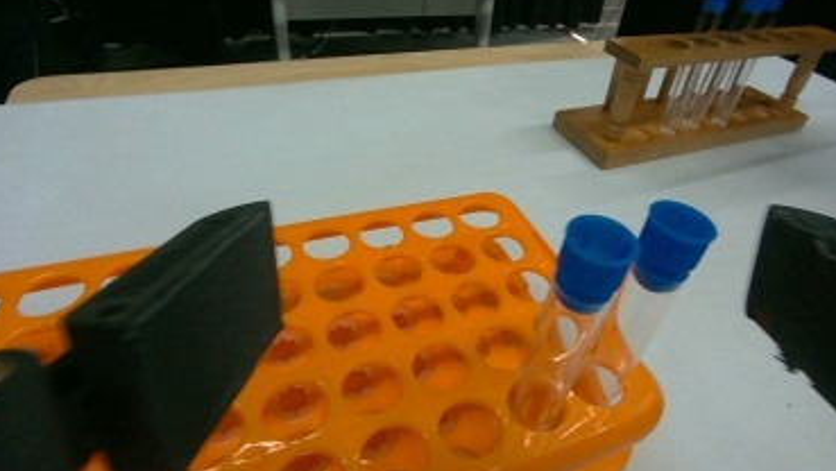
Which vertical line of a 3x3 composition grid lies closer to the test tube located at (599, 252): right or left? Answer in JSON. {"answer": "right"}
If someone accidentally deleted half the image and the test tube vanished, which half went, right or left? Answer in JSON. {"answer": "right"}
